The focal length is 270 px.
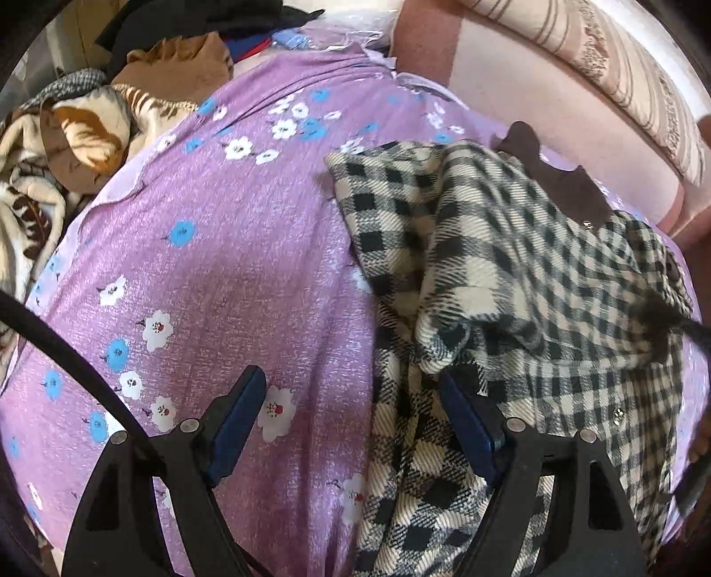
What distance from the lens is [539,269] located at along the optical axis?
0.161 m

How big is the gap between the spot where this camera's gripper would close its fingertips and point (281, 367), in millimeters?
36

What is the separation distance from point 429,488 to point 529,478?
2.27 inches

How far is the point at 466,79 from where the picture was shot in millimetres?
303

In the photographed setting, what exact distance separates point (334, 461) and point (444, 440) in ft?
0.171

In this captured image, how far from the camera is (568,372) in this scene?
0.142 meters

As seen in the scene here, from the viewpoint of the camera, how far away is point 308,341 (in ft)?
0.459

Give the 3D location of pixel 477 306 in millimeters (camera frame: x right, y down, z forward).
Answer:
(52, 4, 106)

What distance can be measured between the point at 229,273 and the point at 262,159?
0.111m

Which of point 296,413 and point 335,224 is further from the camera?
point 335,224

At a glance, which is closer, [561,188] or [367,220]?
[367,220]

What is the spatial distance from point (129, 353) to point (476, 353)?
19.3cm

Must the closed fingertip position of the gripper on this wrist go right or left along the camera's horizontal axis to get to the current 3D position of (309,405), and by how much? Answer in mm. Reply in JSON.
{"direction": "left", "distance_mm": 21}

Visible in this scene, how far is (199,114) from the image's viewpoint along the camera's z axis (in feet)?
0.610

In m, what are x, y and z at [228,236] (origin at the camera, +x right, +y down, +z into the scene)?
(-0.082, -0.040, 0.164)

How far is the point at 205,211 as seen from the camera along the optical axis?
17.1 centimetres

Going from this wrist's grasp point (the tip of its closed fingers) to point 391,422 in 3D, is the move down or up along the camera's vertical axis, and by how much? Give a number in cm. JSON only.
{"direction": "down", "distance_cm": 2.5}

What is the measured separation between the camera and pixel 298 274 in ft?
0.516

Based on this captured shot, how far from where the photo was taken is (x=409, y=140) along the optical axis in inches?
9.25

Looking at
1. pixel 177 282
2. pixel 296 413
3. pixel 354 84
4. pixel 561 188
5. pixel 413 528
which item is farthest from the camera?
pixel 354 84

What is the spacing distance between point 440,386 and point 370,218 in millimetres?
105

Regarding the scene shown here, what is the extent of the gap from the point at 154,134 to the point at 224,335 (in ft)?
0.700

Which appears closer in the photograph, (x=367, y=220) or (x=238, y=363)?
(x=238, y=363)

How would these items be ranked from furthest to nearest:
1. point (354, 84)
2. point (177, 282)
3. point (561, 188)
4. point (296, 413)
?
point (354, 84)
point (561, 188)
point (177, 282)
point (296, 413)

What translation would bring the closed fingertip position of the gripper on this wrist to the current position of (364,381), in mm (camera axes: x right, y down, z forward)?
(6, 8, 4)

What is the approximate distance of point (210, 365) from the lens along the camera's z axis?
12.9 centimetres

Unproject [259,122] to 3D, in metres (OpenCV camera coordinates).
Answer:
(-0.088, -0.165, 0.210)
